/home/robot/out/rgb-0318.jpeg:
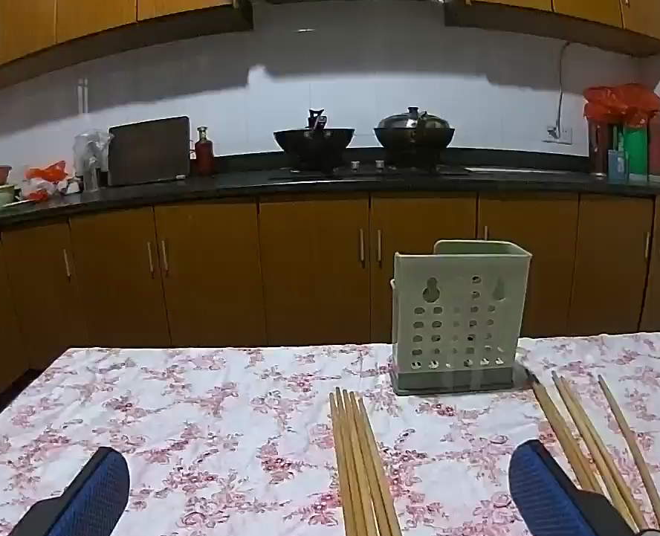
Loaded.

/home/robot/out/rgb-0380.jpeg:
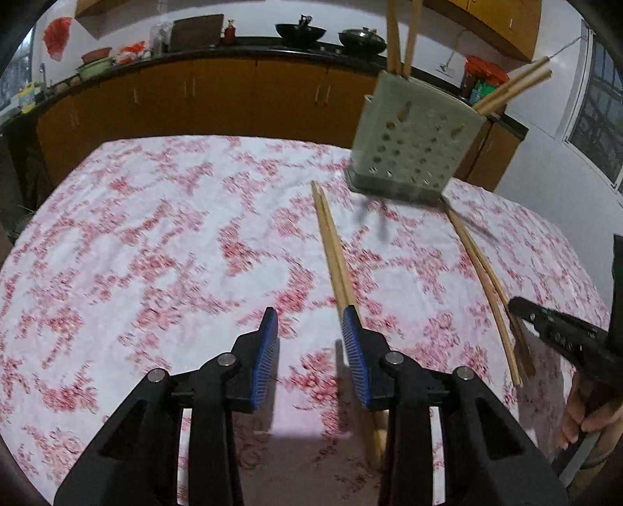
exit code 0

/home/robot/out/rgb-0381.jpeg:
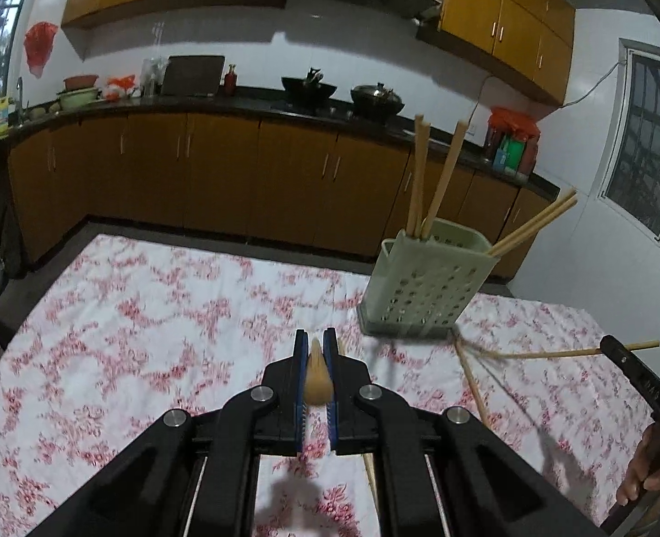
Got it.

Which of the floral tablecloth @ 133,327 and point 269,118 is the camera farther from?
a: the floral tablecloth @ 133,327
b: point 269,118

b: point 269,118

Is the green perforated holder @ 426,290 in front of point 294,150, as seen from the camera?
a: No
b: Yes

b: Yes

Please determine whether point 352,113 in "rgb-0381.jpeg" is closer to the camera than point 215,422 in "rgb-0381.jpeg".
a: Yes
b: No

b: No

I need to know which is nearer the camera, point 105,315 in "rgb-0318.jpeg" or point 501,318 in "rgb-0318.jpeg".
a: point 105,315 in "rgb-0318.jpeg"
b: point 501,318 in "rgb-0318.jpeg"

b: point 501,318 in "rgb-0318.jpeg"

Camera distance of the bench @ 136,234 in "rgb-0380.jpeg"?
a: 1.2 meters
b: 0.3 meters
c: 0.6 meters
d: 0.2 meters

d: 0.2 meters

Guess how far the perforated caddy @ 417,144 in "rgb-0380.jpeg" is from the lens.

0.2 meters

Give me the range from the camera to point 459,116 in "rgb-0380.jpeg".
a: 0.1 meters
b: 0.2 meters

b: 0.2 meters

